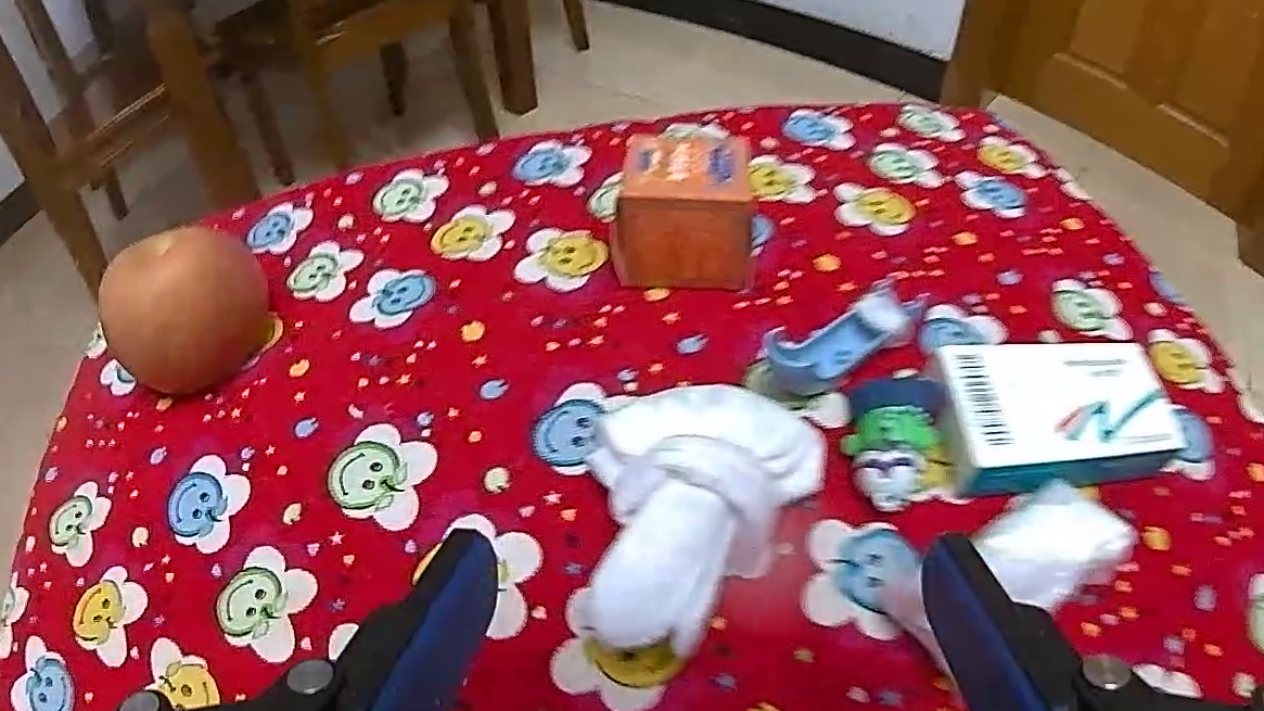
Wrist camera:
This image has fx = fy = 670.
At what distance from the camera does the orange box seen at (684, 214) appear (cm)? 23.1 cm.
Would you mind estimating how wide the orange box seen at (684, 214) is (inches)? 1.9 in.
